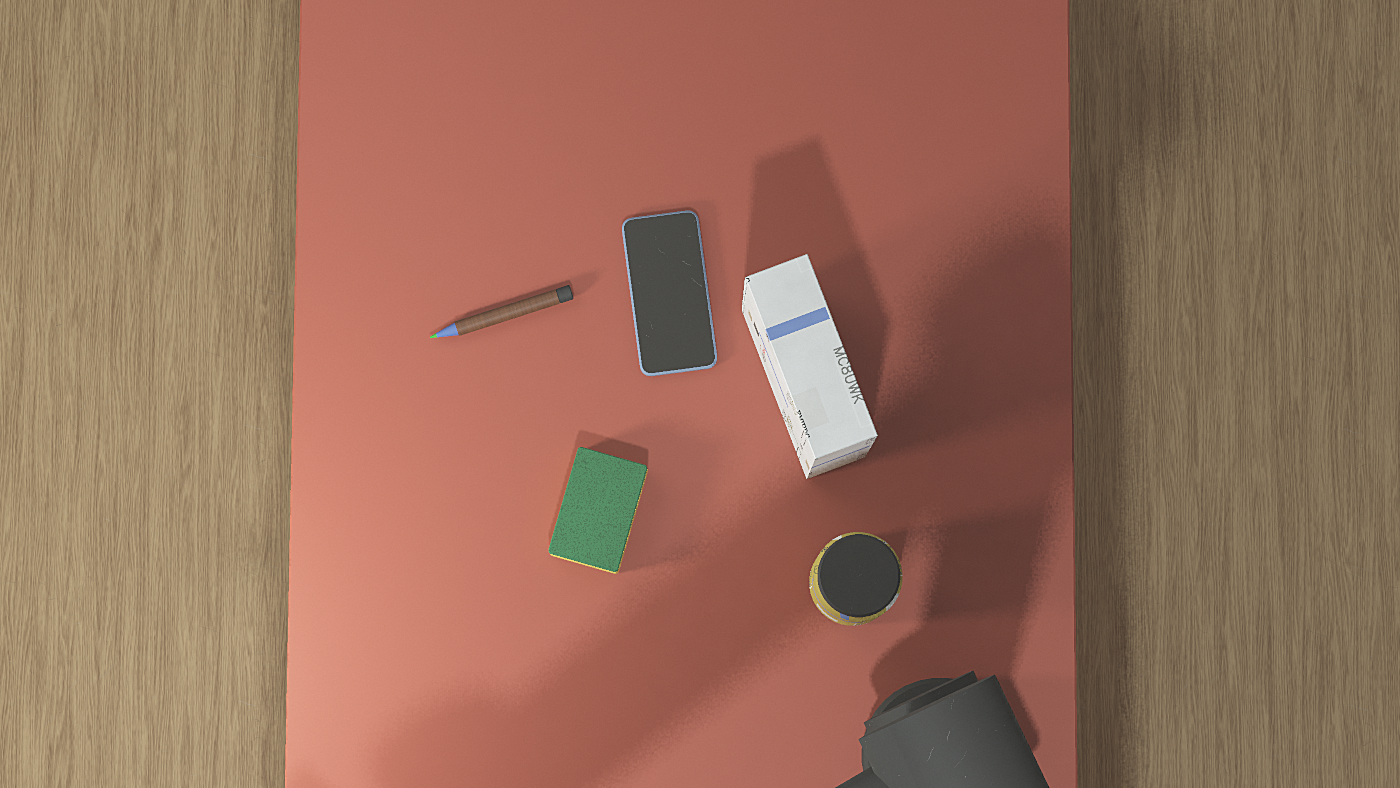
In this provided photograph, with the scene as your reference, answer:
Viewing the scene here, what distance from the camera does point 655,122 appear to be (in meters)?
2.76

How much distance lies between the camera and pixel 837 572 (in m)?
2.59

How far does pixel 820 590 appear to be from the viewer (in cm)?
259.0

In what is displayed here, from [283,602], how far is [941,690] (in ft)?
3.72

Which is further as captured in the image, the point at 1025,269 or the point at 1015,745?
the point at 1025,269

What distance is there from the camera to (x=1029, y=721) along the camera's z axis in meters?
2.69

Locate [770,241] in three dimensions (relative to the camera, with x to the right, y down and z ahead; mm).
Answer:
(65, -140, 2745)

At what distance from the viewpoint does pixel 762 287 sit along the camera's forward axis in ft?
8.34

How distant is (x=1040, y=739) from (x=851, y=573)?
25.7 cm

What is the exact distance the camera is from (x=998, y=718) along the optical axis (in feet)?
6.76

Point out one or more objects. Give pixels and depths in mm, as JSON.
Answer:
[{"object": "marker", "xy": [507, 312], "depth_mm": 2724}, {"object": "phone", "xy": [669, 293], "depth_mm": 2731}]

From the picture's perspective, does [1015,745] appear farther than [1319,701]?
No

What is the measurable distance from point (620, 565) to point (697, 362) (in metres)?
0.20

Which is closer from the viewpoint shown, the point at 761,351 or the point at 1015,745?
the point at 1015,745

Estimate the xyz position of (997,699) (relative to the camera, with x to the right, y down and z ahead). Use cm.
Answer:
(20.5, 21.1, 206.9)

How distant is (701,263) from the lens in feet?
8.97

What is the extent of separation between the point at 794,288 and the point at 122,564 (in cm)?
122.0

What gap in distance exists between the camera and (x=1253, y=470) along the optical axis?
11.410 ft
